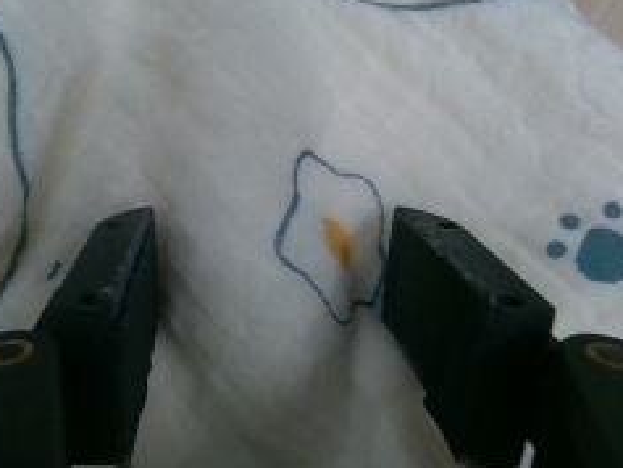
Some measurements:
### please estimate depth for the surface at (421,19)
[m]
0.124 m

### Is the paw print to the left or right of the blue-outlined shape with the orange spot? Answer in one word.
Right

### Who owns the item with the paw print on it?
Can't tell from the photo.

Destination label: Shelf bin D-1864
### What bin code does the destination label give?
The label gives the bin code D-1864.

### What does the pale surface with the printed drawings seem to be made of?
It seems to be made of soft fabric.

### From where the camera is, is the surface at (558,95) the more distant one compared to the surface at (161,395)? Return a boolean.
True

